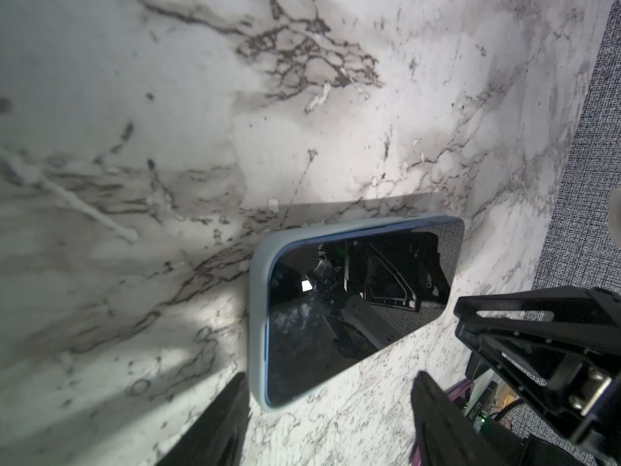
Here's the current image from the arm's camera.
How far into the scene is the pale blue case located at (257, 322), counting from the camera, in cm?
Looks like 10.0 cm.
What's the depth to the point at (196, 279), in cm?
Looks like 9.0 cm.
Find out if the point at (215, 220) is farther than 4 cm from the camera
Yes
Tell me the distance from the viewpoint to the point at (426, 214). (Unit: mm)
I'd estimate 166 mm.
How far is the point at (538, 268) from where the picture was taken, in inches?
I'd say 21.6 in.
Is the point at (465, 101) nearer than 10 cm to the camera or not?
No
